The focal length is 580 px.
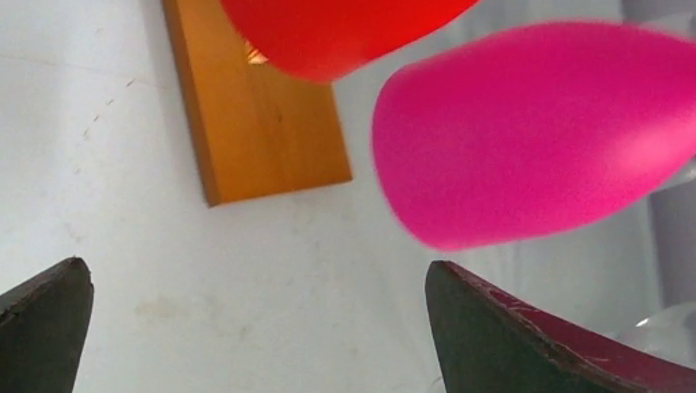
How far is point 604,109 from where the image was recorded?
0.614 feet

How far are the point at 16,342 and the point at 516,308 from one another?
0.091 m

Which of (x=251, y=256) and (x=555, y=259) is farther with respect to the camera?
(x=555, y=259)

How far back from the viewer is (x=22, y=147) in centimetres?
30.1

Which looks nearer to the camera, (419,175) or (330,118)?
(419,175)

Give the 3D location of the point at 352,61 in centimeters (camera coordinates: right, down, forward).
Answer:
(0.0, -4.7, 20.4)

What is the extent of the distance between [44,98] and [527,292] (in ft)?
1.587

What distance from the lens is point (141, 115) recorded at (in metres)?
0.355

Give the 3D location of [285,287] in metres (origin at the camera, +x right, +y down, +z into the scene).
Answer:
(-0.045, 0.064, 0.408)

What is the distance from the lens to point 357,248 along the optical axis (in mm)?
463

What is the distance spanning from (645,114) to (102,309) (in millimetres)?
276

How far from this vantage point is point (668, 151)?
0.190m

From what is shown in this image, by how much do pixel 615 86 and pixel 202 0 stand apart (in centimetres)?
27.9

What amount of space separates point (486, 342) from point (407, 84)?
137 millimetres

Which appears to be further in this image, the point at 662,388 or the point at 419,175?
the point at 419,175

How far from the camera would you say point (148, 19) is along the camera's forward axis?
14.60 inches

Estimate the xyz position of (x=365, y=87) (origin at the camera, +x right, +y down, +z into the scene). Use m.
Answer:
(0.012, -0.092, 0.502)

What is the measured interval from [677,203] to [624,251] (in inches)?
7.27

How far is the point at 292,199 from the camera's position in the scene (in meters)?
0.426

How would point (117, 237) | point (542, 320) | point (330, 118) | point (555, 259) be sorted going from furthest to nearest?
point (555, 259), point (330, 118), point (117, 237), point (542, 320)

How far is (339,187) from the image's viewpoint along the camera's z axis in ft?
1.513

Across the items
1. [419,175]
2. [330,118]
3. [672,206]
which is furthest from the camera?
[672,206]

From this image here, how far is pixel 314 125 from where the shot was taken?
0.428 metres
